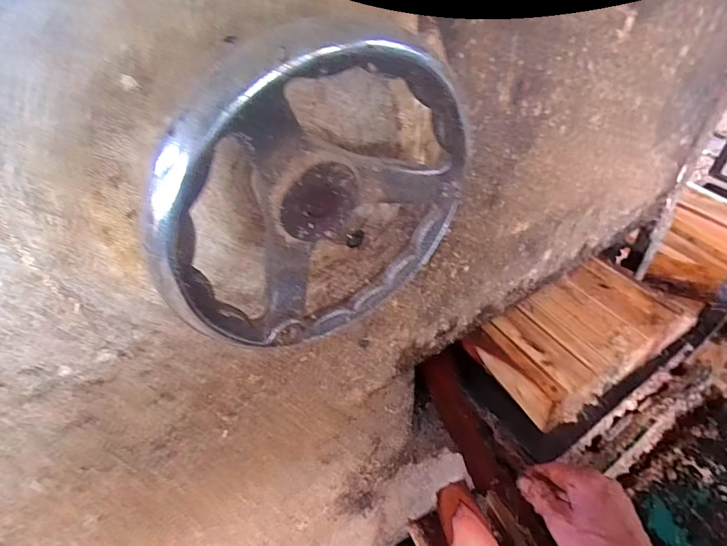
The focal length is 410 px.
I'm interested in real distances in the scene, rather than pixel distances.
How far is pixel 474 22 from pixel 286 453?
0.405 meters

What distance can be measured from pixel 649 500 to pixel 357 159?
516 millimetres

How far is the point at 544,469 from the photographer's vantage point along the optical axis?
0.400 meters

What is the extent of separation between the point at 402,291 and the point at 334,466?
0.280 m

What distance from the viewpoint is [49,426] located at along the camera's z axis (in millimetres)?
246

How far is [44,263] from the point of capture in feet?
0.616

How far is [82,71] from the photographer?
154 millimetres

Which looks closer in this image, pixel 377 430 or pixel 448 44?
pixel 448 44

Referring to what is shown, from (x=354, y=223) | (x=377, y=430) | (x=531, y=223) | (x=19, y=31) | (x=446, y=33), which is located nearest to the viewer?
(x=19, y=31)

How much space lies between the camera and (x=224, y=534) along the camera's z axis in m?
0.455

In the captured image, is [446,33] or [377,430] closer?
[446,33]

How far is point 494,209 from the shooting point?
36.4 centimetres

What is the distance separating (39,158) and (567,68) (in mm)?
333

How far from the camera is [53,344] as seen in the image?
216mm

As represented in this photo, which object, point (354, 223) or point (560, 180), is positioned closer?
point (354, 223)

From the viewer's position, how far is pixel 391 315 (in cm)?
37.9

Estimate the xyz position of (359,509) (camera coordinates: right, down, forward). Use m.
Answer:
(-0.007, 0.396, 0.684)

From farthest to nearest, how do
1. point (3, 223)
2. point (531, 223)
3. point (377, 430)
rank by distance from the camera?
point (377, 430), point (531, 223), point (3, 223)

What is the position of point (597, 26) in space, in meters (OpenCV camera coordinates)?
(0.169, -0.178, 0.296)

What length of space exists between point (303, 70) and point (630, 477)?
56.9cm

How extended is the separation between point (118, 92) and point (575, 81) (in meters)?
0.317

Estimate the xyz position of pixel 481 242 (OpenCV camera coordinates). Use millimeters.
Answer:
(112, -29, 386)

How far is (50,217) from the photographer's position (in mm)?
177
